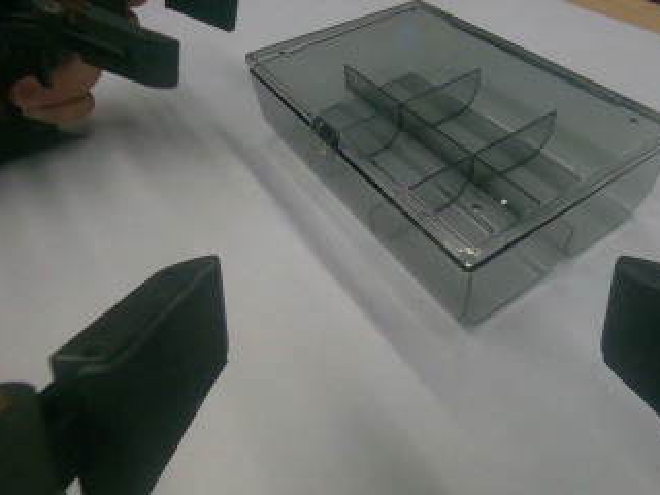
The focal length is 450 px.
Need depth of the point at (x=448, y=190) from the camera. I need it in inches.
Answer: About 8.9 inches.
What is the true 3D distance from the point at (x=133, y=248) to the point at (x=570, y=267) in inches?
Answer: About 8.4 inches.
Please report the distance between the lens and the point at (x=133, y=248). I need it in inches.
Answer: About 9.3 inches.
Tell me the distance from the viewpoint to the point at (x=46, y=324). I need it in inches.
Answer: About 8.3 inches.
